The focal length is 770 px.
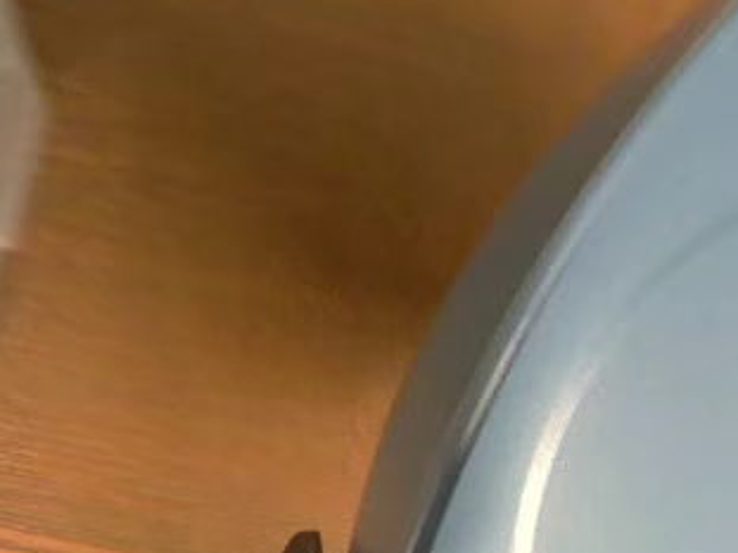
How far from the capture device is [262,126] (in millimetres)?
318

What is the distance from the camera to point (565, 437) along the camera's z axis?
10.9 centimetres

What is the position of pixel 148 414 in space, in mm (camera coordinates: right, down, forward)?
(-84, 52, 288)

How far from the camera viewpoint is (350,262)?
1.022 feet

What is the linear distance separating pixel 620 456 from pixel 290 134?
23.4 cm

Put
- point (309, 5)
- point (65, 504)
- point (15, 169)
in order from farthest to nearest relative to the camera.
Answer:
1. point (309, 5)
2. point (15, 169)
3. point (65, 504)

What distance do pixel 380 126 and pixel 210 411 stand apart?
13.6 cm

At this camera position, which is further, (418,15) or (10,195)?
(418,15)

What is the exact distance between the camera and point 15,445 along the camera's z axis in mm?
279

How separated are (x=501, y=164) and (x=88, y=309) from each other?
7.02 inches

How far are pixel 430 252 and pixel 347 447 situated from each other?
85 mm

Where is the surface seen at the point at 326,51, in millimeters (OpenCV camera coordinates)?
(-19, -96, 329)

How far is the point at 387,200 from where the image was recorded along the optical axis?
0.319 metres

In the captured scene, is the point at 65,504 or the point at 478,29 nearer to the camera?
the point at 65,504

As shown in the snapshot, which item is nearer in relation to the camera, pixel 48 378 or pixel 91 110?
pixel 48 378

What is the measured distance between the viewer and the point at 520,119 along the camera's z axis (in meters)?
0.334

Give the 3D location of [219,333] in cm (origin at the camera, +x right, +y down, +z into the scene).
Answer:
(-5.9, 2.2, 29.8)

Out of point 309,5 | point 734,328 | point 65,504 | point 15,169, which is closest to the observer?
point 734,328

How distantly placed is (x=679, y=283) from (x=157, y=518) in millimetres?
229

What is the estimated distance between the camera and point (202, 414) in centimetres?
29.1

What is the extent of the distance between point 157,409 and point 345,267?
9.2cm

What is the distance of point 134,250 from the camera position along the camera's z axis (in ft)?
0.985

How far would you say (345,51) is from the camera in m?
0.330
